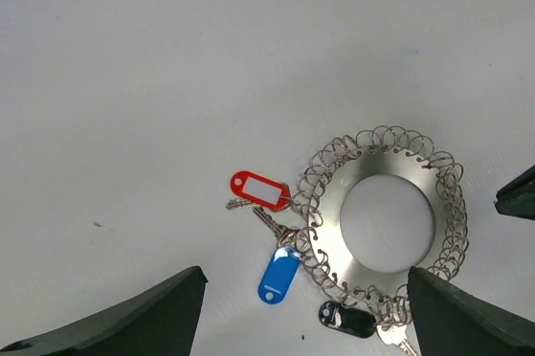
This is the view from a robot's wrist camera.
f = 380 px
Which way should the wrist shift in the image, left or right, to go from hovering above the small key at (394, 336) to hovering above the red tag at (269, 192)?

Left.

Answer true or false: the small key at (394, 336) is to the right of the red tag at (269, 192).

True.

